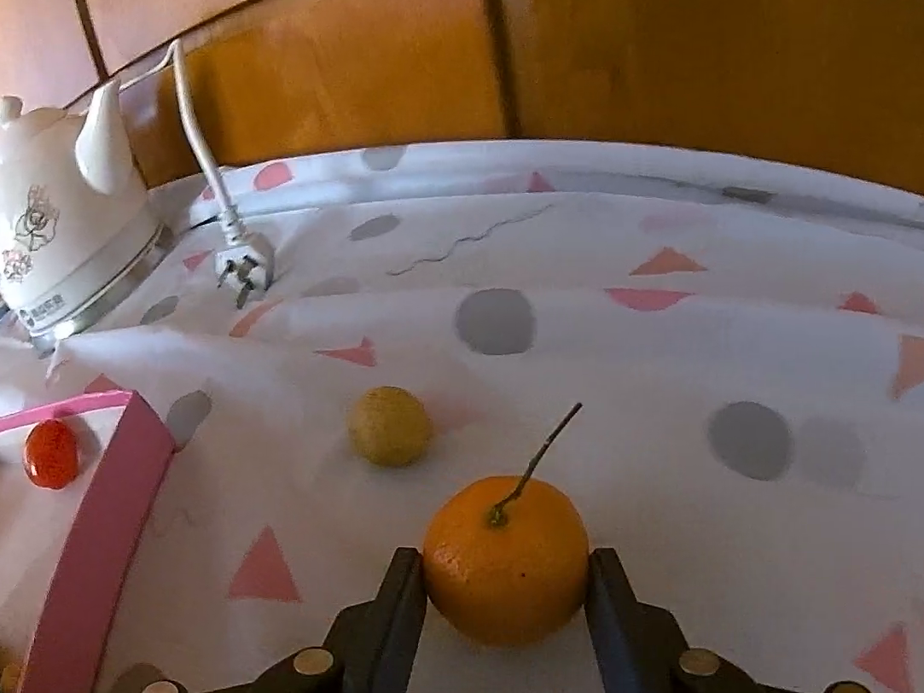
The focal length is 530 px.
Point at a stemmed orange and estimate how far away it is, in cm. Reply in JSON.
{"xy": [505, 558], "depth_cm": 10.2}
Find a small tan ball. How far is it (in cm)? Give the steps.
Position in the image: (388, 424)
Edge pixels: (347, 427), (434, 427)
Size in the image = 434 − 347 = 87 px
True size ≈ 2.8 cm
Depth = focal length × true size ÷ size in the image = 530 × 2.8 ÷ 87 = 17.1 cm
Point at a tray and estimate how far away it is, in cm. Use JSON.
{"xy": [81, 552], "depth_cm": 12.4}
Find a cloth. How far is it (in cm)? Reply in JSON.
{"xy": [772, 356], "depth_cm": 16.5}
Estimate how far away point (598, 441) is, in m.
0.165
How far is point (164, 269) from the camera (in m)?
0.305
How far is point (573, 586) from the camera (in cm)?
10.6
